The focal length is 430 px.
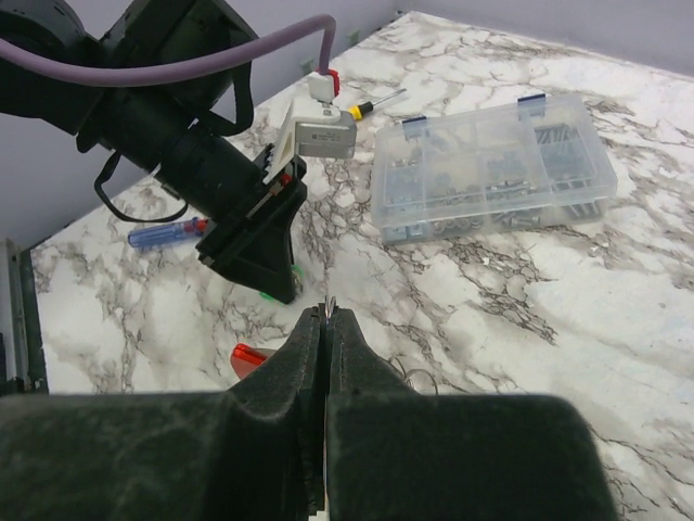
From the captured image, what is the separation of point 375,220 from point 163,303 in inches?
9.69

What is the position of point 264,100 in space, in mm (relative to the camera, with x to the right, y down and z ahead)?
(-147, -277, 719)

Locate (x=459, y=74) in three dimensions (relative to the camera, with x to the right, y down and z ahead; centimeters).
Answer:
(14.5, -25.2, 56.3)

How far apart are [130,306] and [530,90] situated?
20.53 inches

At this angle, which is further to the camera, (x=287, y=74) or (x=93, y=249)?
(x=287, y=74)

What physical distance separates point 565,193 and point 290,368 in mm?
320

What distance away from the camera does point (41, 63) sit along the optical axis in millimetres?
215

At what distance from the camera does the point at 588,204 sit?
1.162 feet

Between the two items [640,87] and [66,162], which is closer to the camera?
[640,87]

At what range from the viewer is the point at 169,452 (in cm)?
3.1

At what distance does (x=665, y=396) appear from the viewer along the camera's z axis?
0.270m

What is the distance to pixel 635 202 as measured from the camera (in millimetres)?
365

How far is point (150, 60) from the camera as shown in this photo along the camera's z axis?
0.837ft

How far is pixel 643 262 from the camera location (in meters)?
0.330

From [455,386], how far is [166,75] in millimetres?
276

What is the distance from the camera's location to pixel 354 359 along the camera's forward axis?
94 millimetres

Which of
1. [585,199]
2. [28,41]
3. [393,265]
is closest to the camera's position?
[28,41]
